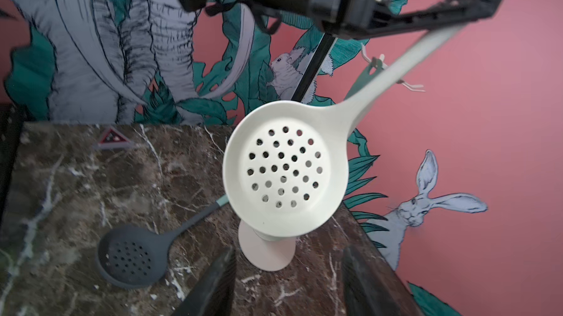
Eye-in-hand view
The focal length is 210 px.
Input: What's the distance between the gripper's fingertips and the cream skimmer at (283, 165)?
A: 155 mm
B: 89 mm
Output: B
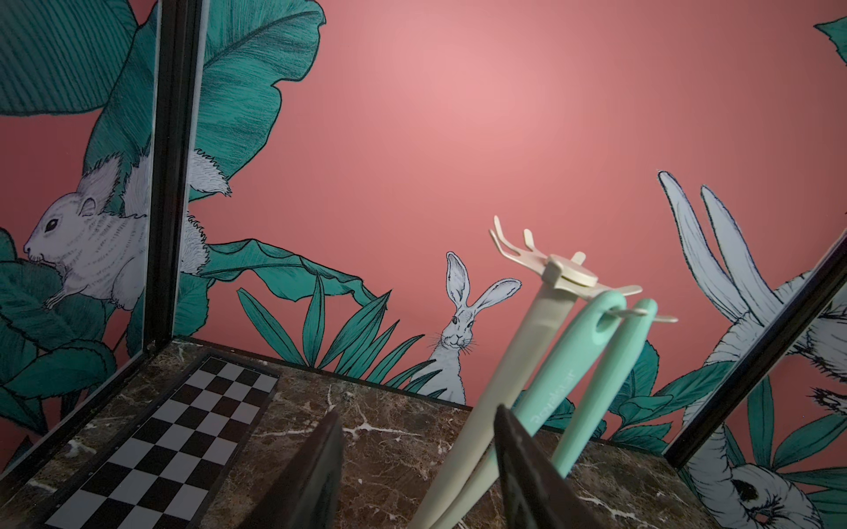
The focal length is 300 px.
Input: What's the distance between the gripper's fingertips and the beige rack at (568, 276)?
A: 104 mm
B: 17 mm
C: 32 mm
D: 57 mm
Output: A
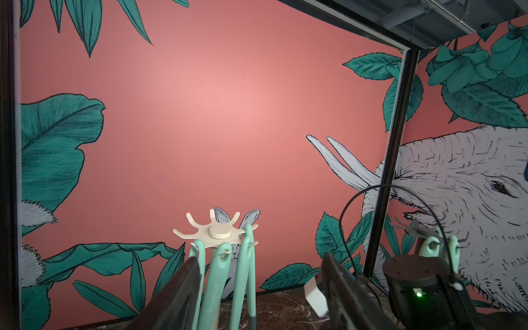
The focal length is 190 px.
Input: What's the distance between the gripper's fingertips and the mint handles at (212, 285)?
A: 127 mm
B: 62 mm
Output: A
